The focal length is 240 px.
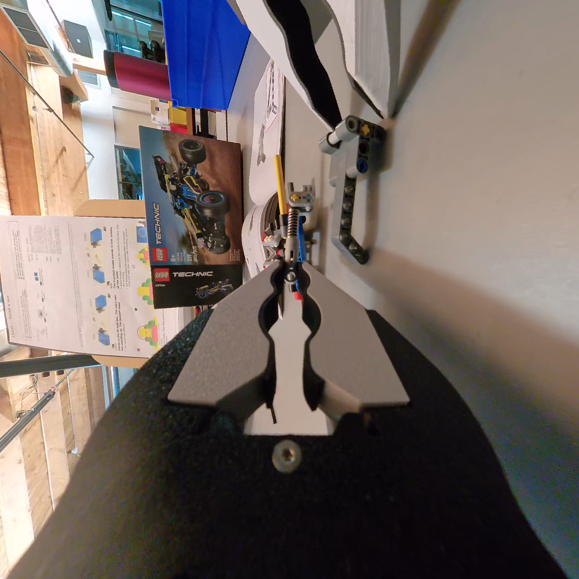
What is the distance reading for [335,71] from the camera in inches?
5.99

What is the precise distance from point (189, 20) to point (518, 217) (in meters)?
0.41

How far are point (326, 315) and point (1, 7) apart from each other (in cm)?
608.4

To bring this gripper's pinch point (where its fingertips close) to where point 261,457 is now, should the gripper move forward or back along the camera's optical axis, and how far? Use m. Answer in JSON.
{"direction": "back", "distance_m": 0.103}

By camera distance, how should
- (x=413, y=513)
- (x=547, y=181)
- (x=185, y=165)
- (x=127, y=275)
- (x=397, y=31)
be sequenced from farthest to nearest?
(x=127, y=275) → (x=185, y=165) → (x=397, y=31) → (x=547, y=181) → (x=413, y=513)

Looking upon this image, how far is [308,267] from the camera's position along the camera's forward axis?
4.92 inches

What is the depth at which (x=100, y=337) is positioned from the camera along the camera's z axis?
50.9 centimetres

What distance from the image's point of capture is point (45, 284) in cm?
51.1

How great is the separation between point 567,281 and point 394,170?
7.7cm

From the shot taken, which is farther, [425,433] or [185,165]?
[185,165]

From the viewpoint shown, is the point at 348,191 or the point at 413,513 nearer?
the point at 413,513

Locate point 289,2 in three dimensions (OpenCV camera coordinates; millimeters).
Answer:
(0, -126, 106)

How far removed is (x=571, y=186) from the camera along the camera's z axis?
0.06m

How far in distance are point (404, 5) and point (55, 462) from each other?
7105 mm

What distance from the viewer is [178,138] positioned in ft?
1.15

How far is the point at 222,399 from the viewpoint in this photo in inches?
2.53

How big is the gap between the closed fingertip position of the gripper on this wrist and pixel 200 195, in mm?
287

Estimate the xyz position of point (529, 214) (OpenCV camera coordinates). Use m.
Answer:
(0.069, -0.021, 0.069)

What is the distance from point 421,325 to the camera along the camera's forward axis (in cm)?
10.4

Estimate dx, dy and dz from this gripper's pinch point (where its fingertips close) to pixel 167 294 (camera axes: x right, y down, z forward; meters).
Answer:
(-0.190, 0.022, 0.224)

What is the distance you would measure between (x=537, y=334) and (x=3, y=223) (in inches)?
32.30

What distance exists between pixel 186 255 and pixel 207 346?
33.1 cm

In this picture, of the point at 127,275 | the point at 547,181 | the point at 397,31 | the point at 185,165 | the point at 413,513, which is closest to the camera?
the point at 413,513

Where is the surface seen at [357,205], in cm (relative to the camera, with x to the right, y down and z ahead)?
(3.9, -4.8, 13.8)

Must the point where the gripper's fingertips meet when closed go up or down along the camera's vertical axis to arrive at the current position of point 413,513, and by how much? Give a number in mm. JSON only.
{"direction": "down", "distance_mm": 54}

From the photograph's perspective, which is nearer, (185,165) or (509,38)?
(509,38)

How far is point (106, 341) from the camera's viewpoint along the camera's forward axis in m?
0.51
